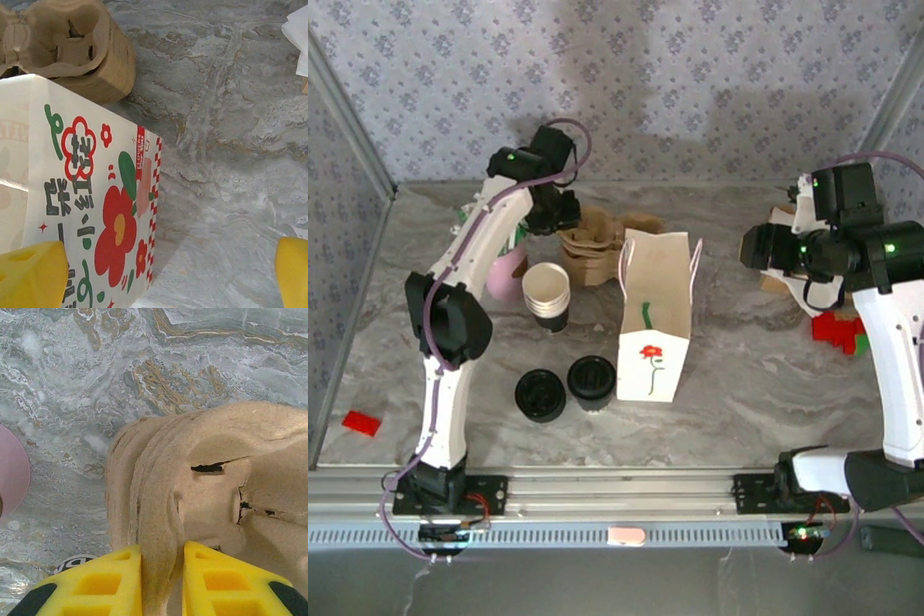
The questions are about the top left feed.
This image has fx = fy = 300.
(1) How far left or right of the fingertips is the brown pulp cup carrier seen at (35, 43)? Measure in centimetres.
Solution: left: 15.9
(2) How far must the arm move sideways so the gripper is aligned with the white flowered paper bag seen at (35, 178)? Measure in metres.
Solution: left: 0.083
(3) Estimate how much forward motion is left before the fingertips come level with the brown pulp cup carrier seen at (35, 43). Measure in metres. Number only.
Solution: 0.308
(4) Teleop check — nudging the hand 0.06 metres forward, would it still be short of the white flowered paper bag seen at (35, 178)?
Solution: Yes
